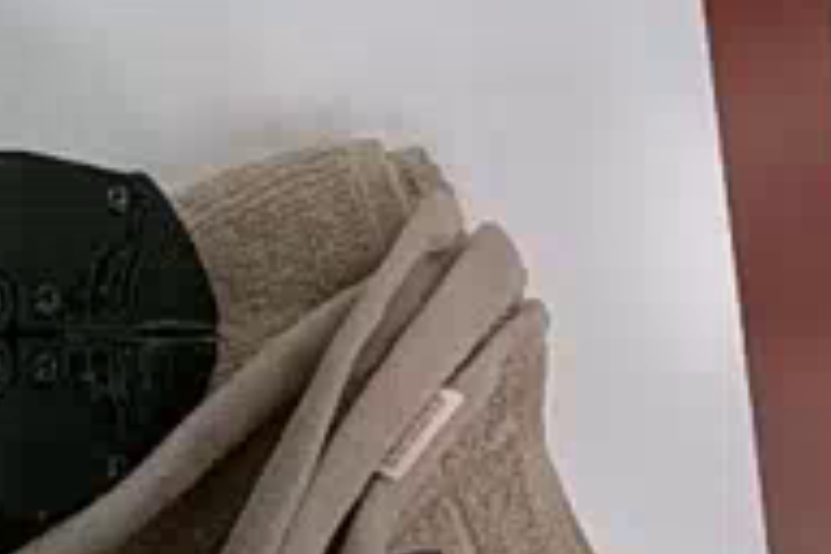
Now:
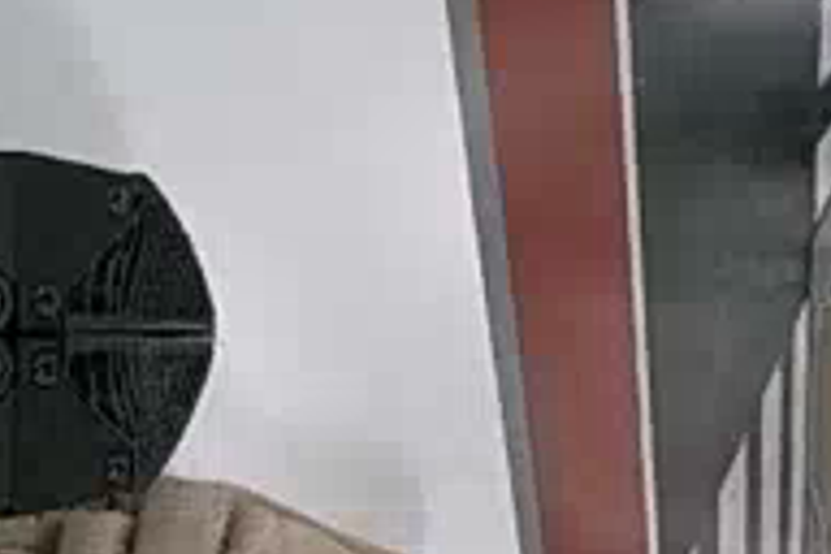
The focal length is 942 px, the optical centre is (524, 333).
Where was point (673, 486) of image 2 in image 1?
out of view
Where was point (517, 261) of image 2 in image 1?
[737, 291]
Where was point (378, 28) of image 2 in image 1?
out of view
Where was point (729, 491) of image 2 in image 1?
out of view
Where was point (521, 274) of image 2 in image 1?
[741, 305]
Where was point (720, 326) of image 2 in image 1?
out of view
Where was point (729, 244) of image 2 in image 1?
out of view
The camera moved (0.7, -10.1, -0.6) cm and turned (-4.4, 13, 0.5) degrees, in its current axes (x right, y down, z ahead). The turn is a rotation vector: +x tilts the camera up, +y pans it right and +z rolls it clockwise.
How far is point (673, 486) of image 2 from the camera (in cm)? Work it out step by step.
Same point in image 1: out of view, so can't triangulate
Estimated depth: about 380.9 cm
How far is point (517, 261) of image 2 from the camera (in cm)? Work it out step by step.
Same point in image 1: (737, 291)
Lens distortion: small
Without the rotation = (737, 291) rotated by (4.4, -13, -0.5) degrees = (520, 219)
Parallax in y = 219 - 261 = -42 px
Pixels from centre = 219 - 333 = -114 px
Depth = (focal length * move down - pixels from centre * move ahead) / parallax = (942 * (-10.1) - (-114) * (-0.6)) / (-42) = (-9514.2 - 68.4) / (-42) = -9582.6 / (-42) = 228.2 cm
